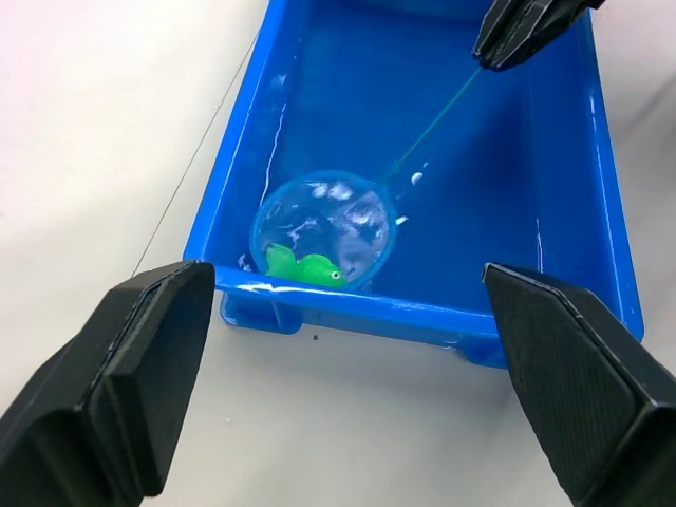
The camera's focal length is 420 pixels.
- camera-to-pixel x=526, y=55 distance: 8 inches
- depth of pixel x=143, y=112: 13 inches
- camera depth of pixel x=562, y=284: 3 inches
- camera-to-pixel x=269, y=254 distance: 8 inches
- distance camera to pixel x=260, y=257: 8 inches
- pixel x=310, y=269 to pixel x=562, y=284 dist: 6 inches
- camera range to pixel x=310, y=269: 8 inches
